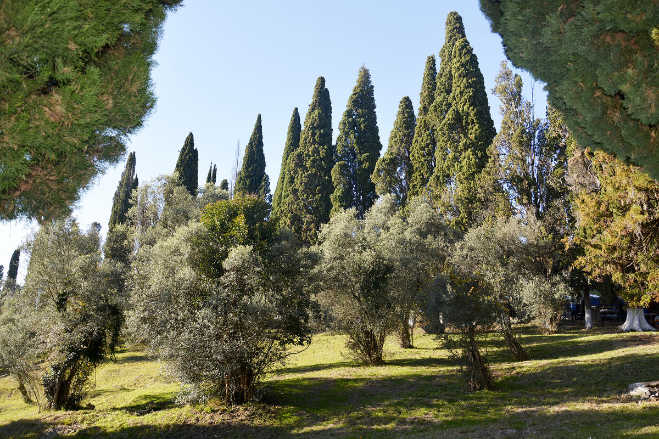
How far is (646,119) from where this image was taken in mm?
5871

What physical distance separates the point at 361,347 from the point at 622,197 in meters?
13.4

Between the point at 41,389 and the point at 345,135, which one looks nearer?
the point at 41,389

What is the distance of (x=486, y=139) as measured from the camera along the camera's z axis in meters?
28.1

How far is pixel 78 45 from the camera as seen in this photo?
448 cm

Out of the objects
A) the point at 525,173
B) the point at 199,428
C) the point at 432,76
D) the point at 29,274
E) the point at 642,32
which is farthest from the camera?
the point at 432,76

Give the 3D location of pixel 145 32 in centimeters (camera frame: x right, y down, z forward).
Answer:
(-307, -312, 607)

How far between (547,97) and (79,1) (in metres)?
9.15

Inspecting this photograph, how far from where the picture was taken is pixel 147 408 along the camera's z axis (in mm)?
13664

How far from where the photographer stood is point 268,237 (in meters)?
14.7

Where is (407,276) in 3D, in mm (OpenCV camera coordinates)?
(3825, 2798, 17875)

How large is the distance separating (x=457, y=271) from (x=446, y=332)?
10405 mm

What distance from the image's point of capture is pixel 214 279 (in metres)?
12.6

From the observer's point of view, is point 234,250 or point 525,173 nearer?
point 234,250

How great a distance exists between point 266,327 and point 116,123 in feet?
28.3

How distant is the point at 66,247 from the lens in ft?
67.3

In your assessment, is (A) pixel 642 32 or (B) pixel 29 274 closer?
(A) pixel 642 32

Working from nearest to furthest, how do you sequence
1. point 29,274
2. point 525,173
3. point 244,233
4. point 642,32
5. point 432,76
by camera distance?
point 642,32
point 244,233
point 29,274
point 525,173
point 432,76

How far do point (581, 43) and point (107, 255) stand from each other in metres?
34.5

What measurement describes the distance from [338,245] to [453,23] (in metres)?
25.6

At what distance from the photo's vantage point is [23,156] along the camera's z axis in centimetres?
450

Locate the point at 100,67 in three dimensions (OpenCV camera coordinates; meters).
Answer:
(-3.46, -2.30, 5.49)

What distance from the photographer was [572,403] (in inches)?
410
